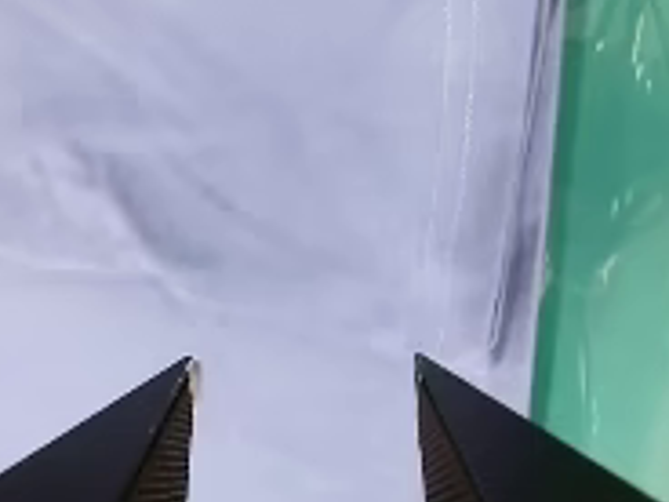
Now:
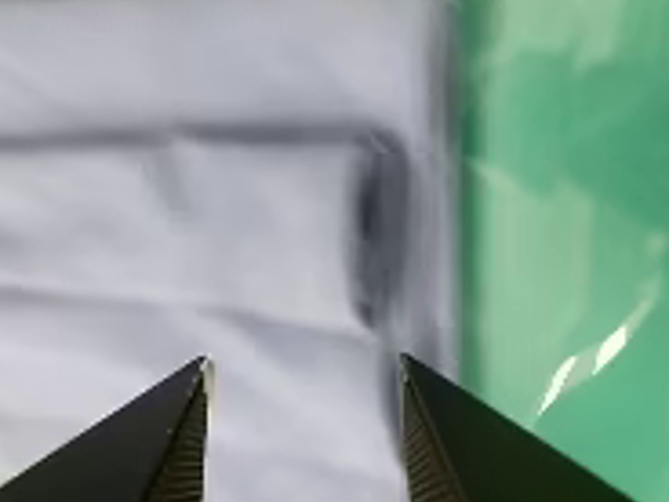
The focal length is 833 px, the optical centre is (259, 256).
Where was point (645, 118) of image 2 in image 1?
out of view
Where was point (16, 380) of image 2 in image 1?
[10, 274]
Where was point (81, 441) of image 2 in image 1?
on the gripper
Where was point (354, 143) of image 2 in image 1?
moved
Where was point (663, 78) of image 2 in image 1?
out of view
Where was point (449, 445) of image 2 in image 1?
on the gripper
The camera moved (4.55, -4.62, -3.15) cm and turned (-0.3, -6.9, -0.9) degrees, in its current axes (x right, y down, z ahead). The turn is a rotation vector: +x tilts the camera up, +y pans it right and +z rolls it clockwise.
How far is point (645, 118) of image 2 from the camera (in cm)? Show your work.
Match in image 1: out of view, so can't triangulate
Depth: about 21.6 cm
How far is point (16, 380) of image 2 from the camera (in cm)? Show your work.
Match in image 1: (10, 274)
Lens distortion: small
Corrected for the turn = (10, 274) rotated by (0.3, 6.9, 0.9) degrees = (116, 266)
Shift in y = 266 - 380 = -114 px
Pixels from centre = 266 - 256 = 10 px
Depth = (focal length * move down - pixels from centre * move ahead) / shift = (833 * (-4.62) - 10 * (-3.15)) / (-114) = (-3848.46 - (-31.5)) / (-114) = -3816.96 / (-114) = 33.5 cm
